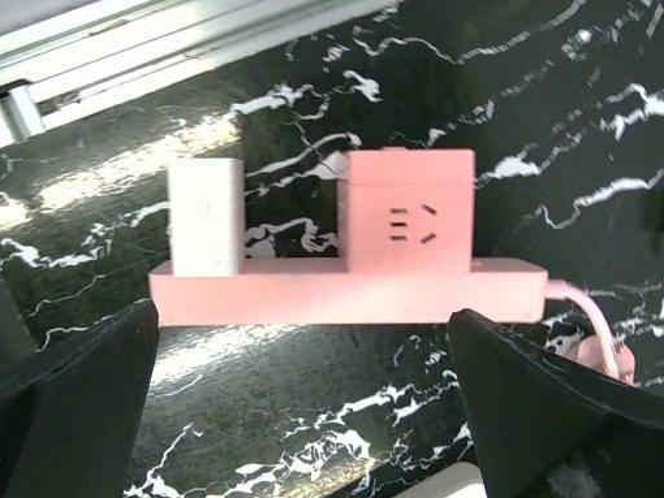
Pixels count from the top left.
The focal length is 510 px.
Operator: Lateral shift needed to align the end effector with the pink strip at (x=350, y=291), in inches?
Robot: 0.8 inches right.
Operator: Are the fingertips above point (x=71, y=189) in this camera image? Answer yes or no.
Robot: No.
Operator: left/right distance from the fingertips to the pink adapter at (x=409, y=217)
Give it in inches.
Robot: 1.8 inches right.
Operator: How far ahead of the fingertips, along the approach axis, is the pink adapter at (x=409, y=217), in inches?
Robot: Around 3.4 inches.
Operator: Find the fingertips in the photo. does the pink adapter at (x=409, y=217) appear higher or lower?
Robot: Higher.
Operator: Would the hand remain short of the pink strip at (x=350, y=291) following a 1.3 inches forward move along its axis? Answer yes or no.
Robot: Yes.
